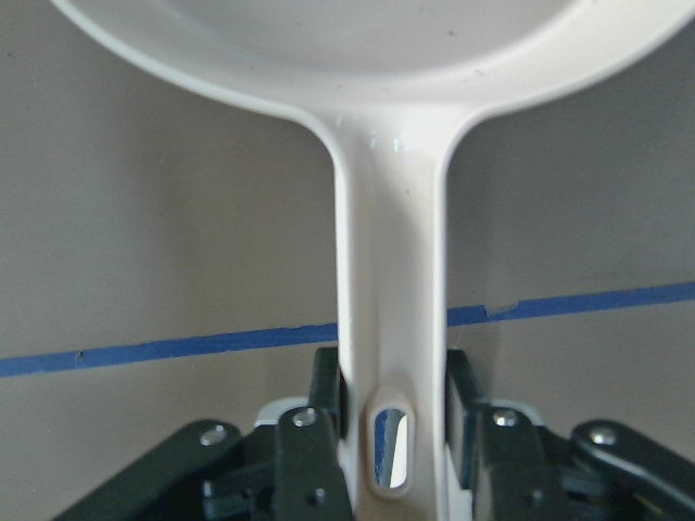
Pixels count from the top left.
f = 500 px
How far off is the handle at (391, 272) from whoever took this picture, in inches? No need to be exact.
Around 6 inches

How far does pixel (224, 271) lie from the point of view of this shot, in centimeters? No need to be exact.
Around 22 centimeters

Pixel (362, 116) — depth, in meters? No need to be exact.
Around 0.15 meters

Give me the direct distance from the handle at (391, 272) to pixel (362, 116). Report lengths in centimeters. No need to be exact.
Around 5 centimeters

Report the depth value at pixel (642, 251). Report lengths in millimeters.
Around 232 millimeters

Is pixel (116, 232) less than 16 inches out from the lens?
Yes

